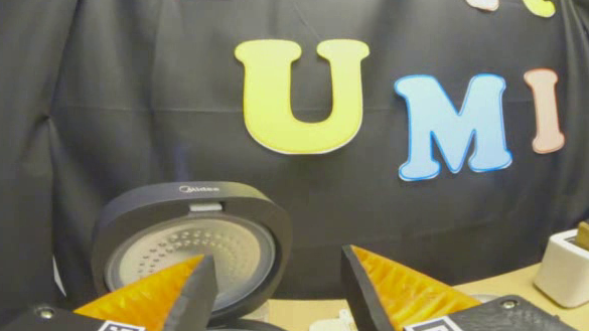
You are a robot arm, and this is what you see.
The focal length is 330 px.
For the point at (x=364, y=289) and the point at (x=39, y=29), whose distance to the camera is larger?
the point at (x=39, y=29)

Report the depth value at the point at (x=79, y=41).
751 millimeters

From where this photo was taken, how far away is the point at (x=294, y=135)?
808 millimeters

